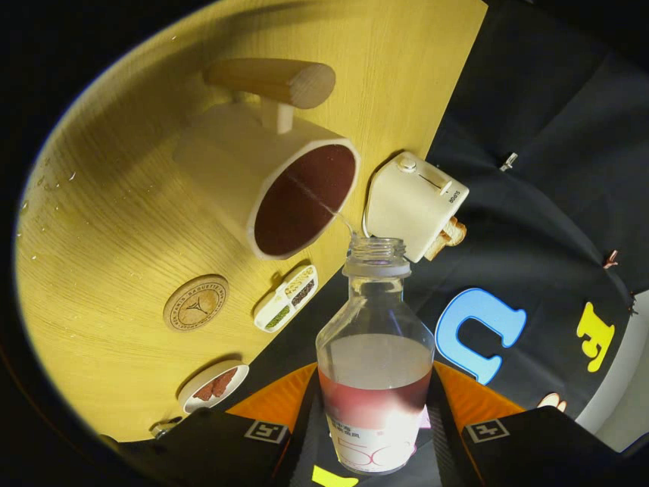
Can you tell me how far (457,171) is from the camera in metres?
0.934

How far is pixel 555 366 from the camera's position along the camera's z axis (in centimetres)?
51.1

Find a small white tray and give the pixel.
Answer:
(286, 298)

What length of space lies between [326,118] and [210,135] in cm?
17.9

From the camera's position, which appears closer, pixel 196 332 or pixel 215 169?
pixel 215 169

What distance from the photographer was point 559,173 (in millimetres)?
632

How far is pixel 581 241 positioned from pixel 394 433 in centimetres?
135.4

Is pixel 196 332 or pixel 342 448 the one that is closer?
pixel 342 448

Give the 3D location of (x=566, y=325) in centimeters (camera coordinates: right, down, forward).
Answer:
(94.8, 36.5, 58.3)

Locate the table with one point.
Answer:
[116,231]

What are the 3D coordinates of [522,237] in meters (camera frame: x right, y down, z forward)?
(0.799, -0.049, 0.786)

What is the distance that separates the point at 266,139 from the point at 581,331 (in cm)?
127.0

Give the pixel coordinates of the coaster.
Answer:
(195, 304)

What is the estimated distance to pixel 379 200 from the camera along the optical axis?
18.12 inches

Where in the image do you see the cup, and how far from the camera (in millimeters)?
[267,185], 86 millimeters

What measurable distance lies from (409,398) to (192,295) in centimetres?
22.0

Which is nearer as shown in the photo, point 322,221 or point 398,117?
point 322,221

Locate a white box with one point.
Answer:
(415, 205)

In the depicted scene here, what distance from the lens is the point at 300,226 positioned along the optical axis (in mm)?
152

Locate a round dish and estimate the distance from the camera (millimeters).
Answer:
(214, 385), 329 millimeters

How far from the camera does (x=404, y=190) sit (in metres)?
0.412

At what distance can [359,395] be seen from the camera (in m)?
0.090

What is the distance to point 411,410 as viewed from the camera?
0.089 meters
